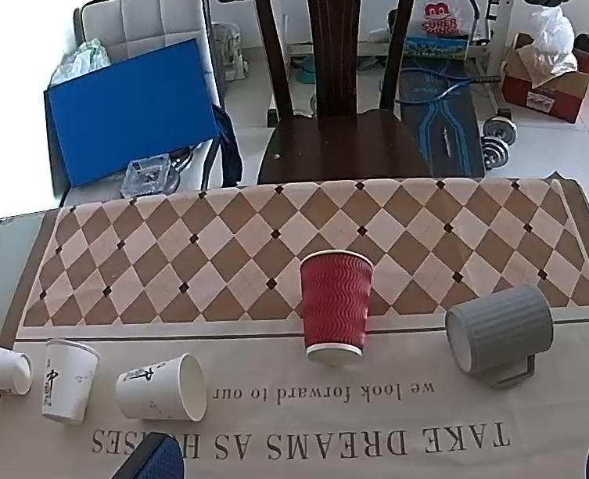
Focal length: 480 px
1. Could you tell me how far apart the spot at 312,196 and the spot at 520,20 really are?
182.2cm.
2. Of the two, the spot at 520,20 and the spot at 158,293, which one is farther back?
The spot at 520,20.
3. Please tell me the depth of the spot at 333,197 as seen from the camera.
71.8cm.
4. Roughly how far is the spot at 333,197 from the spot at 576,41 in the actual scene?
207.8cm.
